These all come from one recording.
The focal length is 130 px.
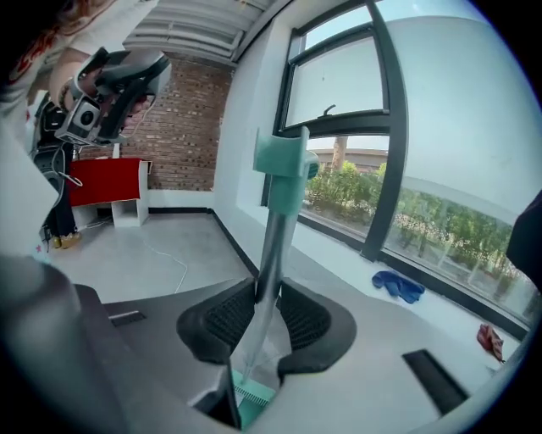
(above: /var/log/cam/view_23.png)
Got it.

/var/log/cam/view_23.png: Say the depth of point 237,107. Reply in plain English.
Depth: 116 cm.

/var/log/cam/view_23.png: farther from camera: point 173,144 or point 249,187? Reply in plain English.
Probably point 173,144.

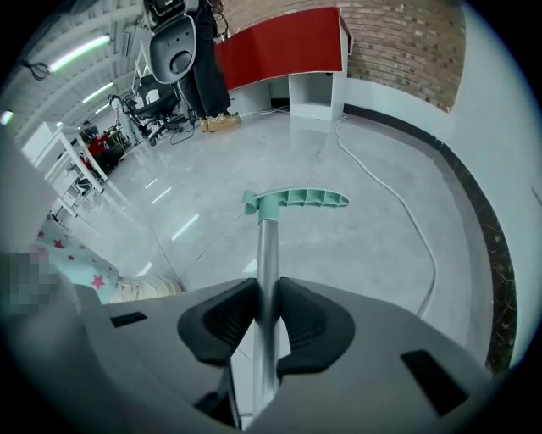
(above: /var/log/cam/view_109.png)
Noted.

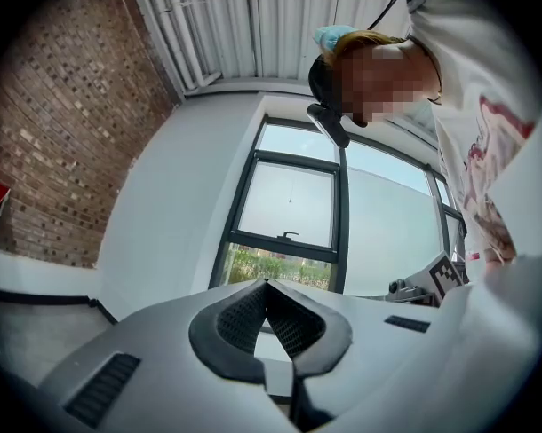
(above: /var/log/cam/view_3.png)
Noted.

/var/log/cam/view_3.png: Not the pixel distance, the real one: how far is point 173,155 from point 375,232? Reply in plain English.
Estimated: 202 cm.

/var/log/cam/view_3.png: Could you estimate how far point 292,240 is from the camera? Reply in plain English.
107 cm, roughly.

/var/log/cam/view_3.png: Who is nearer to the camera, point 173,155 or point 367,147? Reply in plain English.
Point 173,155, by the look of it.

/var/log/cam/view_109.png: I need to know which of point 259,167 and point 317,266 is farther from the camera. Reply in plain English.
Point 259,167 is the more distant one.

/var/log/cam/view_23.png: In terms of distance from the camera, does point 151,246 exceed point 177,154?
No

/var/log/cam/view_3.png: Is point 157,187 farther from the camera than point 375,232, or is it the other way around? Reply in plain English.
point 375,232

